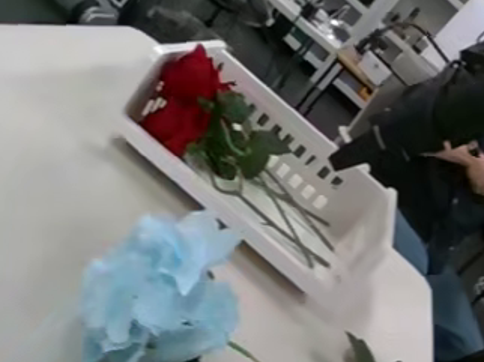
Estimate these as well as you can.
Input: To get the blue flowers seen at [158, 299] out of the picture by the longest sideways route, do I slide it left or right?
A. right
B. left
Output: A
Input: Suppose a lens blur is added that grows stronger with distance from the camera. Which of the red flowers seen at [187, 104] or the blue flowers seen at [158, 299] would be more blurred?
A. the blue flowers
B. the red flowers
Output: B
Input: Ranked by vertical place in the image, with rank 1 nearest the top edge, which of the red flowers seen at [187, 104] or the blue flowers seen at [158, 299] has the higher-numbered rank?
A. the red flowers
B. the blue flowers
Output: B
